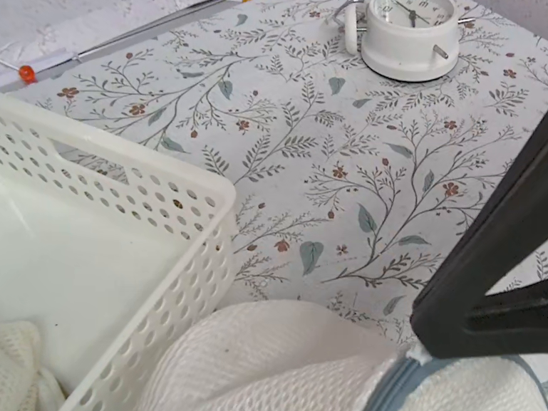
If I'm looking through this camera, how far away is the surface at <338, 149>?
47.0 centimetres
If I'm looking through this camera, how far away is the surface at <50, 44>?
61.6 centimetres
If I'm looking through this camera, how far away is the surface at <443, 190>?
42.5 centimetres
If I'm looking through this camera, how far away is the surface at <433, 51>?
51.3 centimetres
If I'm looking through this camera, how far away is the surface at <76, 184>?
43.0 centimetres
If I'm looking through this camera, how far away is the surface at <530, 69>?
54.1 centimetres
